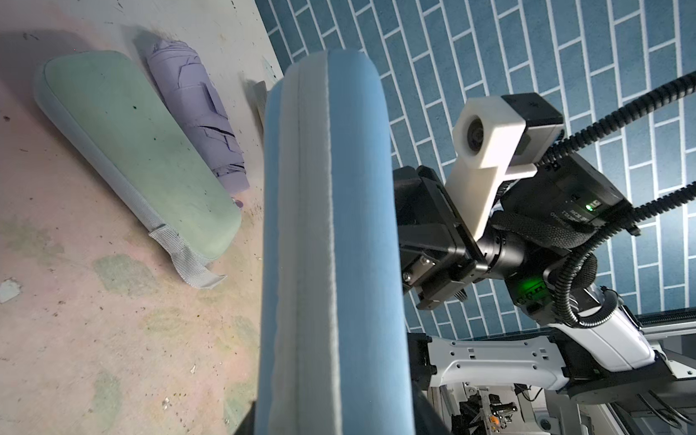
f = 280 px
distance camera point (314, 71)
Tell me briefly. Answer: The depth of point (314, 71) is 8.4 centimetres.
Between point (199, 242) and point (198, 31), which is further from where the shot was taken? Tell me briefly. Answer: Of point (198, 31) and point (199, 242), the more distant from the viewpoint is point (198, 31).
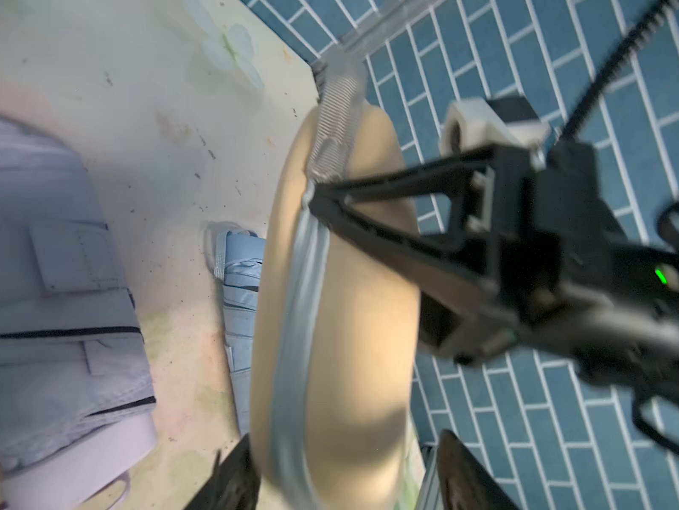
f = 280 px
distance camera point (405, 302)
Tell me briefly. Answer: The depth of point (405, 302) is 9.2 centimetres.
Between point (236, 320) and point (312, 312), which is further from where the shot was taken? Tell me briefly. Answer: Of point (312, 312) and point (236, 320), the more distant from the viewpoint is point (236, 320).
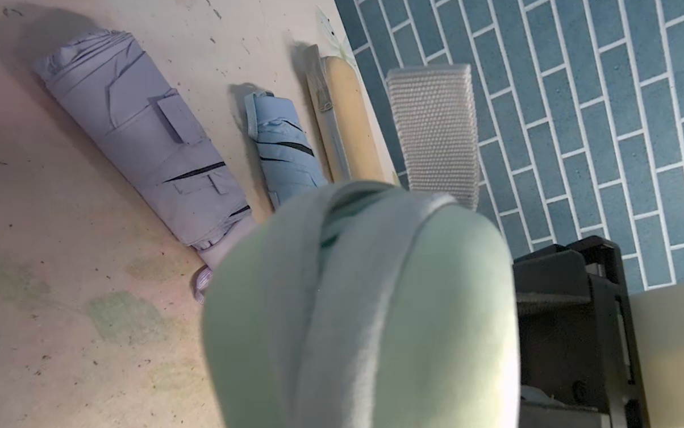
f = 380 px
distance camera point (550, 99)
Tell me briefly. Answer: The depth of point (550, 99) is 56.3 centimetres.
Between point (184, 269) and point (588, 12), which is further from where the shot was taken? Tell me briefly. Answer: Of point (588, 12) and point (184, 269), the more distant from the viewpoint is point (588, 12).
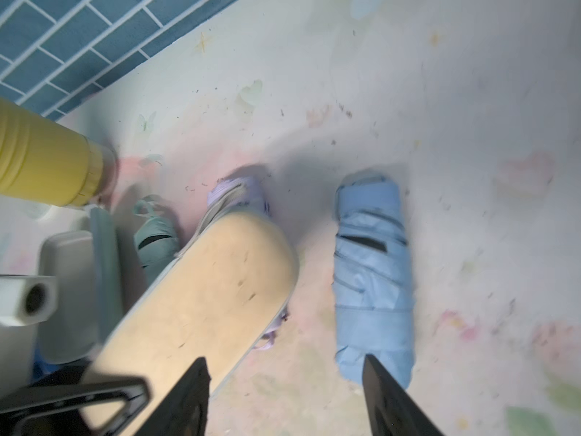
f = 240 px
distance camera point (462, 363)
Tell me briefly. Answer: The depth of point (462, 363) is 20.3 centimetres.
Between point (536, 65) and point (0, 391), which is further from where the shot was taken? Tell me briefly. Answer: Of point (0, 391) and point (536, 65), the more distant from the viewpoint is point (536, 65).
